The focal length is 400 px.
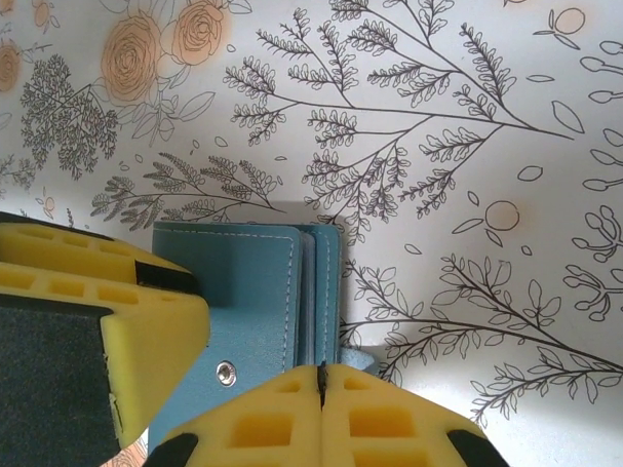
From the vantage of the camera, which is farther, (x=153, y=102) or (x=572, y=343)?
(x=153, y=102)

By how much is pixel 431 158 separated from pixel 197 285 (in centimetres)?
9.1

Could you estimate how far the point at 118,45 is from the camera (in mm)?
188

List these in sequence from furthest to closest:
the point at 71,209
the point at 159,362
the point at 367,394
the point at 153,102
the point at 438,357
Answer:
the point at 71,209 > the point at 153,102 > the point at 438,357 > the point at 159,362 > the point at 367,394

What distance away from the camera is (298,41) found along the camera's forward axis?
14.4cm

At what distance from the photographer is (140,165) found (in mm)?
183

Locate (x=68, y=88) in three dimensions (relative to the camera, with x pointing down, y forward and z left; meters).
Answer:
(-0.075, 0.206, 0.126)

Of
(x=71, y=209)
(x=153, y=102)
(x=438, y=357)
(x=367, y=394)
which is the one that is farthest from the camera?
(x=71, y=209)

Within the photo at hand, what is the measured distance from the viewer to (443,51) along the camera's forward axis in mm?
121

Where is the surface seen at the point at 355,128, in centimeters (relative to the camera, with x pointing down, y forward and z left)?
(-3.5, 13.5, -1.5)

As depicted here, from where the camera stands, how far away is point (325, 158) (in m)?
0.140

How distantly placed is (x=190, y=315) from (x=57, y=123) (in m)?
0.161

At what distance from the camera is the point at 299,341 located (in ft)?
0.430

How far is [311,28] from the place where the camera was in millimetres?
142

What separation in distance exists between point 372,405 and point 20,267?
0.293ft

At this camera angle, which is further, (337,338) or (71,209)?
(71,209)

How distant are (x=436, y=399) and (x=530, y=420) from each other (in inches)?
1.03

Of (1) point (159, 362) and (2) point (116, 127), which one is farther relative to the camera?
(2) point (116, 127)

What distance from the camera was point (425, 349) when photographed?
0.126 m

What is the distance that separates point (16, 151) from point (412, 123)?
0.740 feet

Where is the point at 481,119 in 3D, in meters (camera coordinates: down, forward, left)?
(-0.034, 0.117, -0.050)

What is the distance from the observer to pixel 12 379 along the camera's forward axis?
0.082 m

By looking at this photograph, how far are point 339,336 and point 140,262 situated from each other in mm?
71
